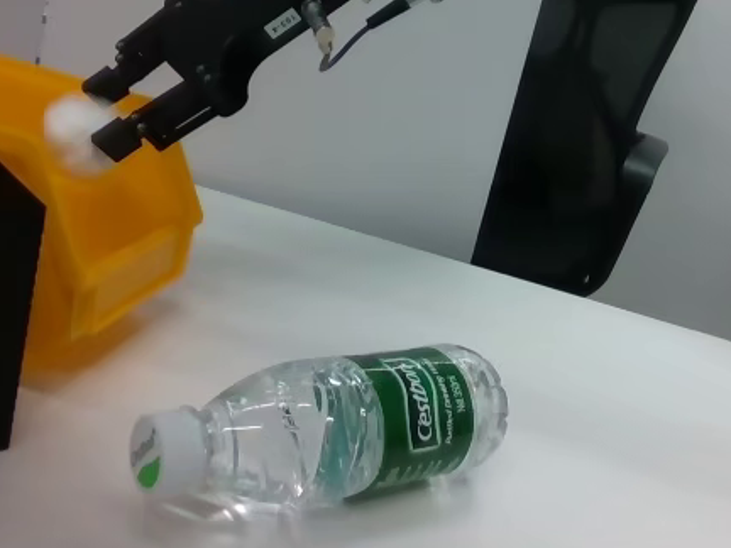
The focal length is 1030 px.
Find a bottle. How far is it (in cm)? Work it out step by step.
Location: (318, 432)
Edges: (311, 361), (327, 502)
Span in the image = √((327 − 311)² + (502 − 361)²) = 142 px
Actual span ≈ 5.8 cm
Distance from the camera = focal length × actual span / span in the image = 1030 × 5.8 / 142 = 42.1 cm
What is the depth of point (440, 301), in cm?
72.5
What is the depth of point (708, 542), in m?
0.495
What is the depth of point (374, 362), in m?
0.458
